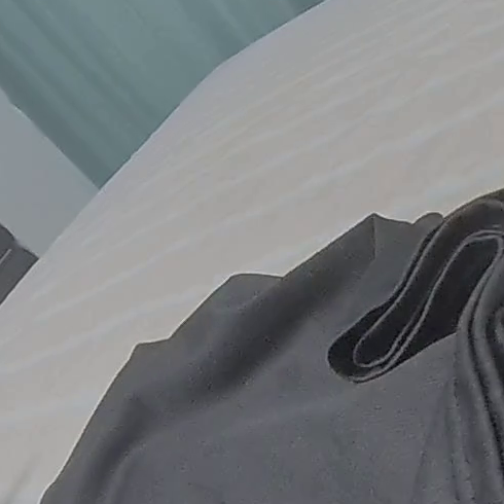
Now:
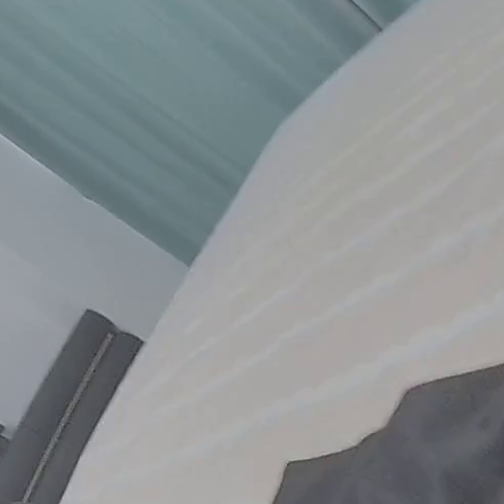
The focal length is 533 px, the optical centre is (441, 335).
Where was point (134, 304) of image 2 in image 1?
[37, 222]
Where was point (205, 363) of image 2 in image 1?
[91, 272]
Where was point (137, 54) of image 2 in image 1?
out of view
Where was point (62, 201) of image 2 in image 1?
out of view
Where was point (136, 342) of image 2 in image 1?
[31, 257]
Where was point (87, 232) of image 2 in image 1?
[5, 141]
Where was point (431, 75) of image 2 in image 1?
[355, 42]
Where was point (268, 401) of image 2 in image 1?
[137, 303]
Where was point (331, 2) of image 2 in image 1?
out of view
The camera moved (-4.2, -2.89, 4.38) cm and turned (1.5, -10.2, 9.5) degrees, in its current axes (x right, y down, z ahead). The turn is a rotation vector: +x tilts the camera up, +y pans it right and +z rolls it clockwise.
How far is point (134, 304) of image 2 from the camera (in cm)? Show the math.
Match in image 1: (37, 222)
Lens distortion: too large to triangulate
Estimated depth ≈ 226.9 cm
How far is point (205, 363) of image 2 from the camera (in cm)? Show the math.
Match in image 1: (91, 272)
Lens distortion: too large to triangulate
Estimated depth ≈ 56.3 cm
